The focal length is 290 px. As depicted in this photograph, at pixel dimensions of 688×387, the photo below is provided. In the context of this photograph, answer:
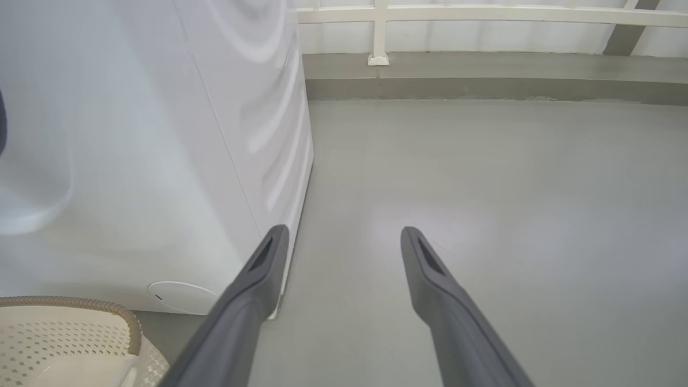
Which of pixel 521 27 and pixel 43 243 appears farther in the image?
pixel 521 27

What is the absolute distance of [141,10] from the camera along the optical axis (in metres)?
0.145

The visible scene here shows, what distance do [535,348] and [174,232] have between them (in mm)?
461

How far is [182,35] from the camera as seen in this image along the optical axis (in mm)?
180

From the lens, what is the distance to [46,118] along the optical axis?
194 millimetres

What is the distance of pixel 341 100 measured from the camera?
89.0 cm

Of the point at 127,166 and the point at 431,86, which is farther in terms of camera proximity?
the point at 431,86

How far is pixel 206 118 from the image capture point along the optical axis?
0.213m

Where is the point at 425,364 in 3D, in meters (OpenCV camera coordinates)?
(0.107, 0.223, 0.371)

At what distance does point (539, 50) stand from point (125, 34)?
3.948 ft

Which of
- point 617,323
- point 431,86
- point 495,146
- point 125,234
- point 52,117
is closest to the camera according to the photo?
point 52,117

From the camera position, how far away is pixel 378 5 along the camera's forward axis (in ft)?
2.525

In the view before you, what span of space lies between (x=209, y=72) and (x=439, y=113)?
0.717m

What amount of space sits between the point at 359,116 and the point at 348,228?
0.406m

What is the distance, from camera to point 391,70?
0.874m

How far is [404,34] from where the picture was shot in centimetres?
93.5

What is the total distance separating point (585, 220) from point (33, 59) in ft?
2.477

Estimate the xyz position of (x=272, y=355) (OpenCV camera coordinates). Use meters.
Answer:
(-0.098, 0.223, 0.387)

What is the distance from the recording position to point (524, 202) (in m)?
0.560

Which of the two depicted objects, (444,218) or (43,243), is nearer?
(43,243)

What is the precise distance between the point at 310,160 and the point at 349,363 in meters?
0.409

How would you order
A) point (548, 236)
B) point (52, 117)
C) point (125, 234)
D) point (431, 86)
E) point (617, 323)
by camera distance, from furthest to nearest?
point (431, 86) → point (548, 236) → point (617, 323) → point (125, 234) → point (52, 117)

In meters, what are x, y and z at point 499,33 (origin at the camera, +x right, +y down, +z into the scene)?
(0.521, -0.534, 0.923)
